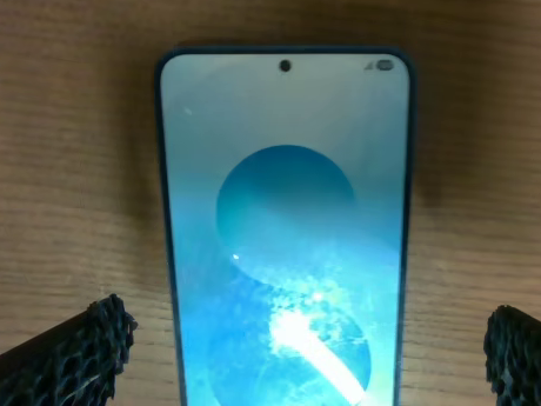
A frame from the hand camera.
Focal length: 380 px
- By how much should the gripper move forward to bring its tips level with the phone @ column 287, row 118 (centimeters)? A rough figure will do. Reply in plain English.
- Close to 4 centimetres.
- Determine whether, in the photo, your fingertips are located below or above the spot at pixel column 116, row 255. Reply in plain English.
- In the photo, the fingertips are below the spot at pixel column 116, row 255.
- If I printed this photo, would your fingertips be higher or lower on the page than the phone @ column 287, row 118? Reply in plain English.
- The fingertips are lower in the photo.
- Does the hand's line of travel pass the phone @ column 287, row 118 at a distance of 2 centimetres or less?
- No.
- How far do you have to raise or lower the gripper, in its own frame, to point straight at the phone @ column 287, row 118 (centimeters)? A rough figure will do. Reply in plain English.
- The gripper should go 4 centimetres up.
